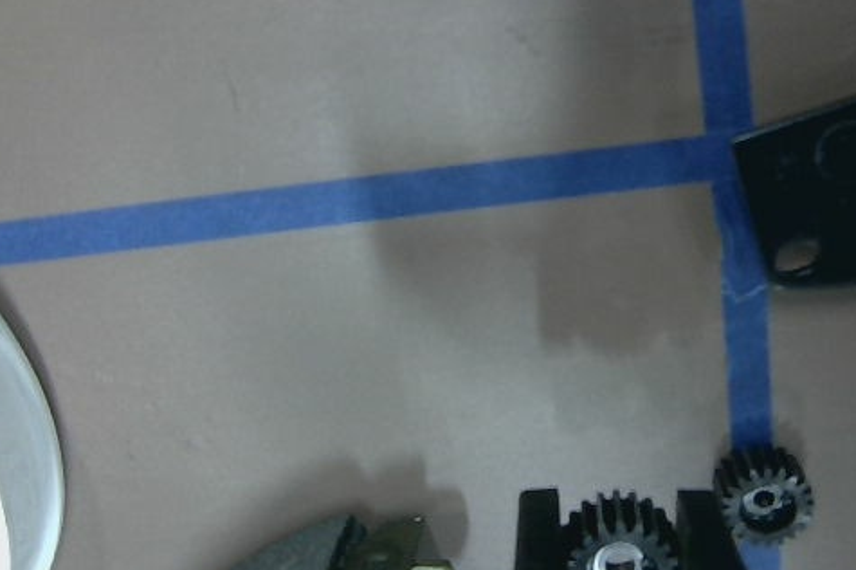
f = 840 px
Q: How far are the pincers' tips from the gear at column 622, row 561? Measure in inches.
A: 0.8 inches
